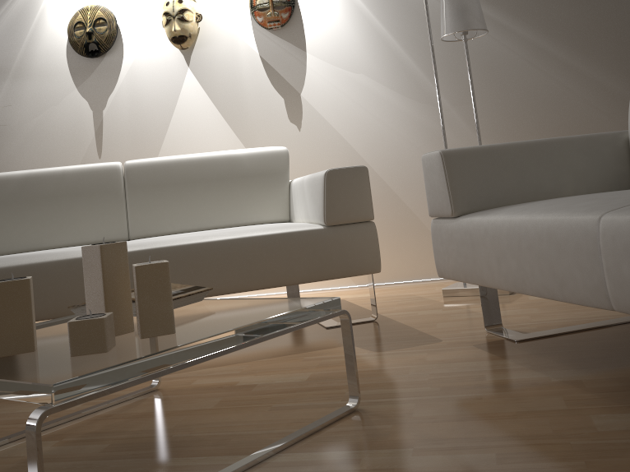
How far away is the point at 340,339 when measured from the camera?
8.23 ft

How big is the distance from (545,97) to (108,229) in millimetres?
2193

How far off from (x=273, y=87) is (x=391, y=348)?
6.56 feet

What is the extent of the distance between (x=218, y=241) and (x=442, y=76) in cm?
174

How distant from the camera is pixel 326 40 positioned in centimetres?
377

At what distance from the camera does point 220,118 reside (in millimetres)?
3929

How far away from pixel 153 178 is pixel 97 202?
251 millimetres

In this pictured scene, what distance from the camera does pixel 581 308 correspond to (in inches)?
100

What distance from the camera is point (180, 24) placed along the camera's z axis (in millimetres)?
3817

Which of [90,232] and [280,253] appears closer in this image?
[280,253]

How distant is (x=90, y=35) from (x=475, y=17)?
224 cm

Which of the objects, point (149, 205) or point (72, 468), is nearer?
point (72, 468)

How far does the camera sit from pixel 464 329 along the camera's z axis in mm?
2430

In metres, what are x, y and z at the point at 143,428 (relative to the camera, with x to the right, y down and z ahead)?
(-0.39, 0.43, 1.73)

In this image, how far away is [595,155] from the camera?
7.30 ft

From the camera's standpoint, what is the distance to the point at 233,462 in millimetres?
1437

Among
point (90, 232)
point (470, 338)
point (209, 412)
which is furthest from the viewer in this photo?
point (90, 232)

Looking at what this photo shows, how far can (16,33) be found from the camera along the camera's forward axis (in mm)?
4157

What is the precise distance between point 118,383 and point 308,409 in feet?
2.12

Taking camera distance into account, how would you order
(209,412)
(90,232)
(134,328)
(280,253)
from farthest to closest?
(90,232)
(280,253)
(209,412)
(134,328)

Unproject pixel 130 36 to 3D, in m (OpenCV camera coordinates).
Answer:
(-1.06, -1.14, 4.00)

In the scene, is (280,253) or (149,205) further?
(149,205)

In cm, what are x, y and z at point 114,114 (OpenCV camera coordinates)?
(-115, -69, 406)
